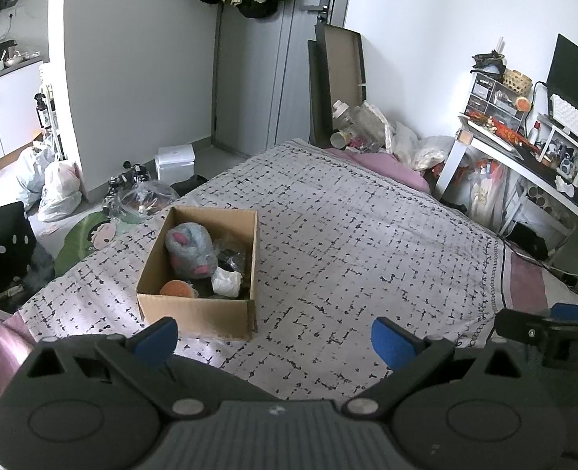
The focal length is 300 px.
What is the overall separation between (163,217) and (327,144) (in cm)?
68.3

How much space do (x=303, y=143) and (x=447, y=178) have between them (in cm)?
49.6

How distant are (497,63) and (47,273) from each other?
1.928 metres

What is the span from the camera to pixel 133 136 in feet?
4.467

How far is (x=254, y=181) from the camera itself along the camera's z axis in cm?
73.8

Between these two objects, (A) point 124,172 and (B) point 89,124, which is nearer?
(B) point 89,124

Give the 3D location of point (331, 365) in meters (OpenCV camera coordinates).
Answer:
(0.060, 0.182, 0.386)

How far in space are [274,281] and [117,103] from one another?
50.45 inches

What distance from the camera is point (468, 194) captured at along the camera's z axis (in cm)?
112.3

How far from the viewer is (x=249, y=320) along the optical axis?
1.231 feet

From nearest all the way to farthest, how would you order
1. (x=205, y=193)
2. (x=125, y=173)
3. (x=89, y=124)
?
1. (x=205, y=193)
2. (x=89, y=124)
3. (x=125, y=173)

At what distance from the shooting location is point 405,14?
90.9 cm

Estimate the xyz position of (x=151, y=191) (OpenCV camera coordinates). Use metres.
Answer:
(-0.628, -0.205, 1.256)

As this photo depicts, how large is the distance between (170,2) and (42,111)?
34.39 inches

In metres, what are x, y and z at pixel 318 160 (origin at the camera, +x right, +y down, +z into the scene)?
(0.087, -0.217, 0.852)

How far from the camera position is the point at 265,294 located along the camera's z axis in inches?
18.93

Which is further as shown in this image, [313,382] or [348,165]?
[348,165]

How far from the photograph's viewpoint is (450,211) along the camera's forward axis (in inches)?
29.15

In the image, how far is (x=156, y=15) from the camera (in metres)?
1.066

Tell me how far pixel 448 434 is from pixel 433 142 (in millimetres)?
1094

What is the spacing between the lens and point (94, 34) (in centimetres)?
87.1

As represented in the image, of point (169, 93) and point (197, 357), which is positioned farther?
point (169, 93)

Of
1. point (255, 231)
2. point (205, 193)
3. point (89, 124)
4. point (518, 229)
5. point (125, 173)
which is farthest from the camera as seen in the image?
point (125, 173)
